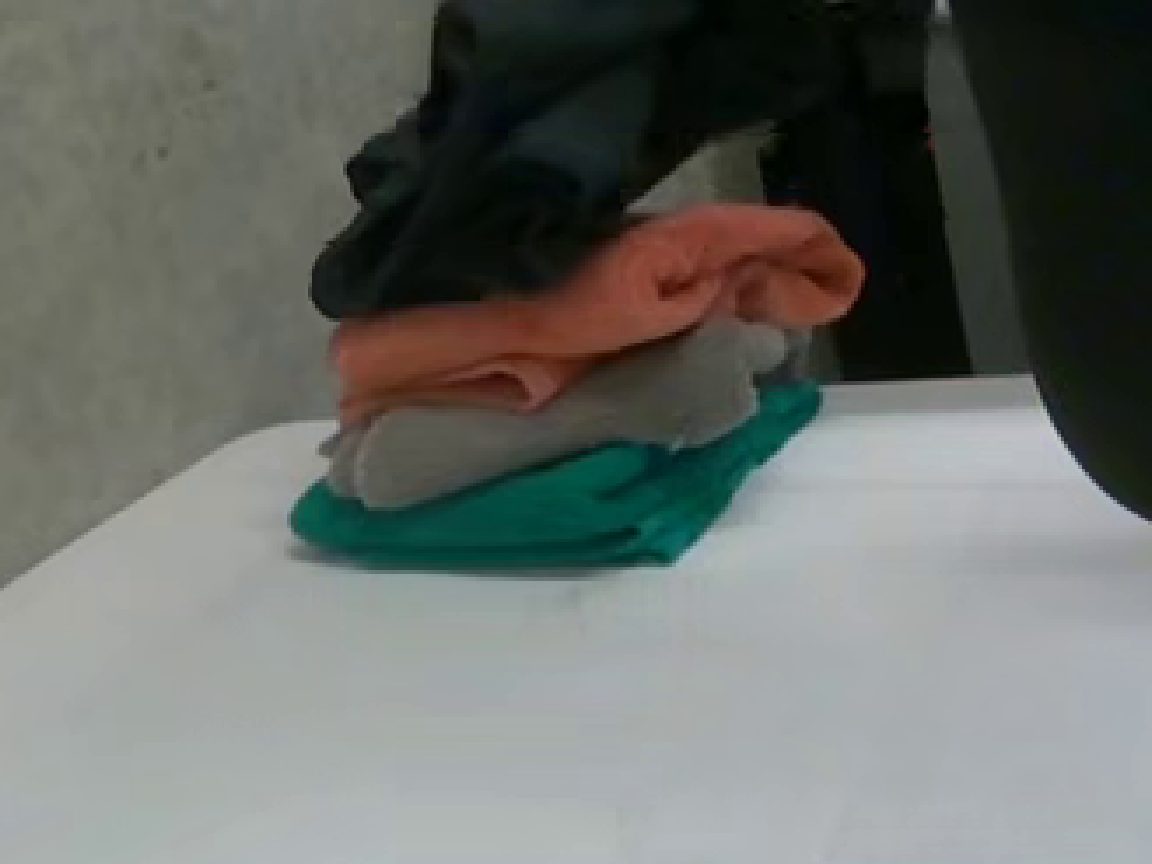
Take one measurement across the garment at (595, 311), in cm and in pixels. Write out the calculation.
True span ≈ 24.9 cm
Endpoints: (346, 385), (840, 240)
Span in the image = √((840 - 346)² + (385 - 240)²) = 515 px
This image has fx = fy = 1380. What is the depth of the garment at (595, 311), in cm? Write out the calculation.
Distance = focal length · true span / span in the image = 1380 · 24.9 / 515 = 66.7 cm
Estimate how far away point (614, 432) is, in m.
0.60
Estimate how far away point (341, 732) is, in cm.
53.8
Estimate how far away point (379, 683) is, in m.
0.57
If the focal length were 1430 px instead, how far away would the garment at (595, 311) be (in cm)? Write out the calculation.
Distance = focal length · true span / span in the image = 1430 · 24.9 / 515 = 69.1 cm
